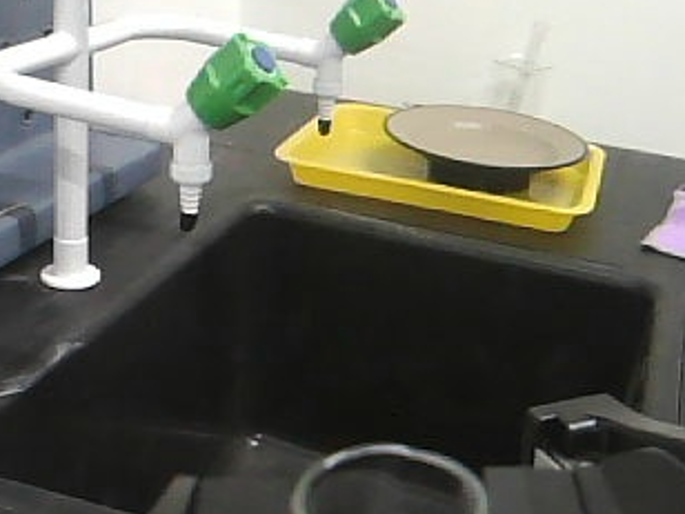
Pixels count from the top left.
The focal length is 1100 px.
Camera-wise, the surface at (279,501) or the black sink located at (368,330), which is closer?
surface at (279,501)
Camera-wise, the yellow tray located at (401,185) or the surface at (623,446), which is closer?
surface at (623,446)
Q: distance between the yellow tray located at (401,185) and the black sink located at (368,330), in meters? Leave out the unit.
0.155
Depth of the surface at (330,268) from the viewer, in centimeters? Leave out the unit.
106.4
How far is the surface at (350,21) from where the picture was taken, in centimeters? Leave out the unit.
84.9
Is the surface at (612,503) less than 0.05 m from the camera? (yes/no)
no
